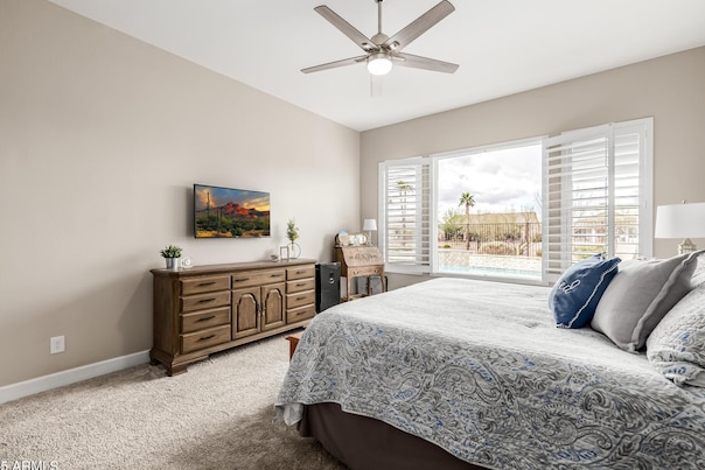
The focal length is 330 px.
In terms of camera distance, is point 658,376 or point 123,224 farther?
point 123,224

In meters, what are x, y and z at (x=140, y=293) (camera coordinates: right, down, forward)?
(-1.96, 0.54, 3.06)

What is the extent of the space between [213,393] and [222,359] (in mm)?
703

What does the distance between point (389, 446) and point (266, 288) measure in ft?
7.87

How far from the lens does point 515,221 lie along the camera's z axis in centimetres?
493

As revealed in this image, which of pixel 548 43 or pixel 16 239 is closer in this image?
pixel 16 239

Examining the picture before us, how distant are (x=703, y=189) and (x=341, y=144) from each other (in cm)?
423

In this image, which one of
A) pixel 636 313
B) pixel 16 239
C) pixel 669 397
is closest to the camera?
pixel 669 397

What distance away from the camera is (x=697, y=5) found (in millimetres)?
2606

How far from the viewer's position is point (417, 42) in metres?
3.09

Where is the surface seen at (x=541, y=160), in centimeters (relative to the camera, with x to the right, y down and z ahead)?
(229, -90, 410)

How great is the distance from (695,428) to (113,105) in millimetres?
3969

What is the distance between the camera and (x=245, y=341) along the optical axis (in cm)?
335

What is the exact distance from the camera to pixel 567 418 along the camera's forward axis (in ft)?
3.52

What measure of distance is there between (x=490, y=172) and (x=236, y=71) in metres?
3.57

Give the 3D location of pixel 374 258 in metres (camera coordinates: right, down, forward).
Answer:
(0.33, 0.36, 5.15)

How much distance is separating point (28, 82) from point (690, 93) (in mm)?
5637

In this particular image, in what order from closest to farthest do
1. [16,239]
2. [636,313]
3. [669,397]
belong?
1. [669,397]
2. [636,313]
3. [16,239]

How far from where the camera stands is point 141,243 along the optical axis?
3.07 m

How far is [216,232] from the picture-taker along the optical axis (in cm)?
359

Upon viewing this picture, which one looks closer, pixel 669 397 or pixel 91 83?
pixel 669 397

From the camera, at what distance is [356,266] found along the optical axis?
194 inches

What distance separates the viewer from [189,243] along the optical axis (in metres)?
3.43
